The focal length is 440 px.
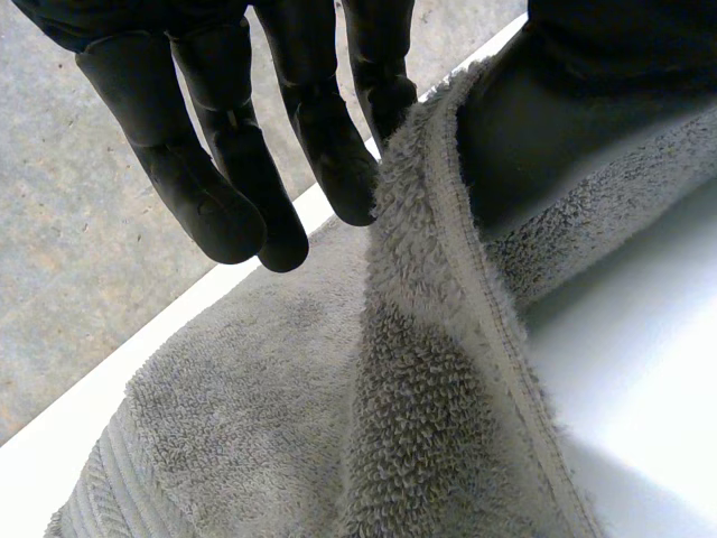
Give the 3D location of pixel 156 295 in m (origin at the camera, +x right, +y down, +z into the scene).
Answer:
(-0.296, 0.033, 0.637)

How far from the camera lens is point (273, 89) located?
678 millimetres

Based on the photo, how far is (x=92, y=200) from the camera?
582 mm

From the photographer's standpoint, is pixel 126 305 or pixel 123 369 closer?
pixel 123 369

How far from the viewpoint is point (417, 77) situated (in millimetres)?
804

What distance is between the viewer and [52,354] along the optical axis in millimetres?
584

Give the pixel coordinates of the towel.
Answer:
[448, 337]

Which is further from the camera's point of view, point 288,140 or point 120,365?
point 288,140

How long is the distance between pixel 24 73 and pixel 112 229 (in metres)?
0.207

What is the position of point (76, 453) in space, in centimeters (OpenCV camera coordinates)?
(-26.0, 16.6, 40.1)

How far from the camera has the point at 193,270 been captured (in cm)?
65.8

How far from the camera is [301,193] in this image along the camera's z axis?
0.724 meters

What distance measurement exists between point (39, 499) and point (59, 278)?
0.996ft

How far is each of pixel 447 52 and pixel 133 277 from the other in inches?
26.77

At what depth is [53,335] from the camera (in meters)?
0.582

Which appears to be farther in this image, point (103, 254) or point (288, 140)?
point (288, 140)

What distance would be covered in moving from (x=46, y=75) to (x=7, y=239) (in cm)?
20.9

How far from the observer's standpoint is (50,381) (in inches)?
23.12
